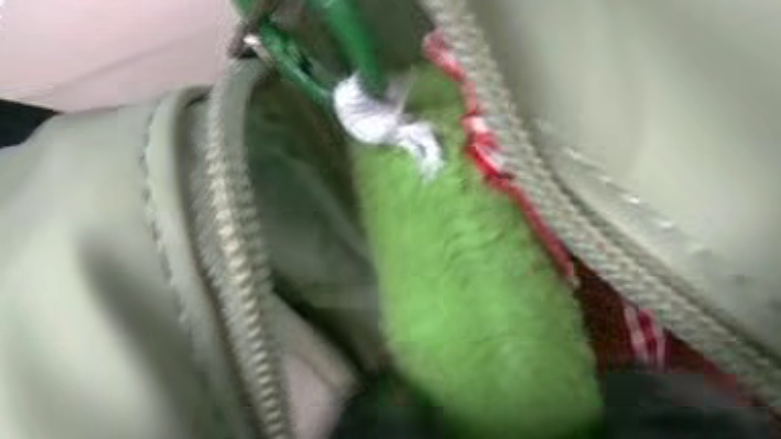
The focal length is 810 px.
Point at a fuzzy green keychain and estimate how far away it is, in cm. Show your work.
Position in the image: (487, 338)
Edges: (394, 363), (574, 298)
Size in pixels = √((574 - 394)² + (363 - 298)²) = 191 px
Real size ≈ 2.1 cm
Depth = focal length · real size / size in pixels = 810 · 2.1 / 191 = 8.9 cm
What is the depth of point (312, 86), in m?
0.096
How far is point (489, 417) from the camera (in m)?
0.085
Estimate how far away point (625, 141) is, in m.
0.085
